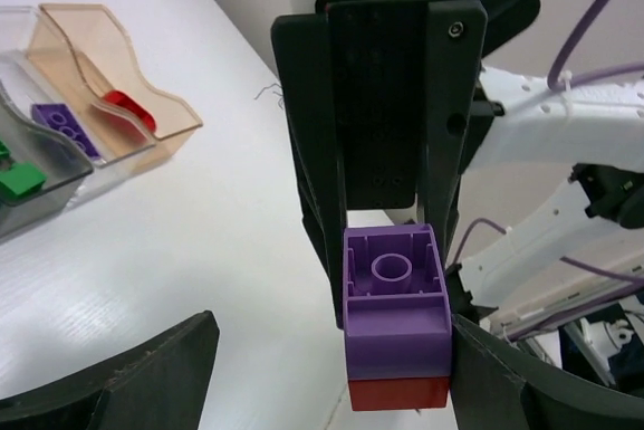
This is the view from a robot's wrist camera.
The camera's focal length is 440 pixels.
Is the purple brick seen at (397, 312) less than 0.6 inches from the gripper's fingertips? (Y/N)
N
